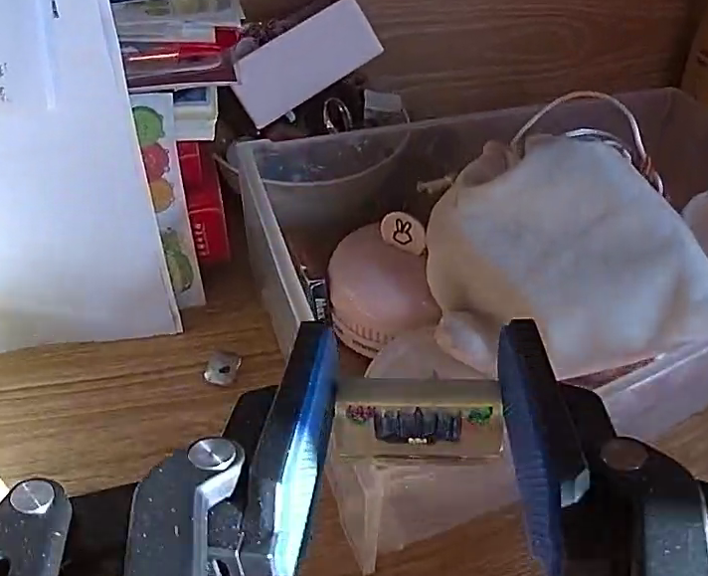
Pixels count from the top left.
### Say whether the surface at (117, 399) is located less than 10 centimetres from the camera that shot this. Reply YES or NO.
NO

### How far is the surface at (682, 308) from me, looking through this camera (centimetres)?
Its depth is about 17.9 centimetres.

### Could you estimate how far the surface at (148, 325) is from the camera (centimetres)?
Approximately 27.0 centimetres.

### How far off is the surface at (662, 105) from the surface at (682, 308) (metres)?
That's roughly 0.186 metres.

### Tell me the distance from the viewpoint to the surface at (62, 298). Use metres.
0.248 metres from the camera.

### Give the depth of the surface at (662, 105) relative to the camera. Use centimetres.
The camera is 31.0 centimetres from the surface at (662, 105).

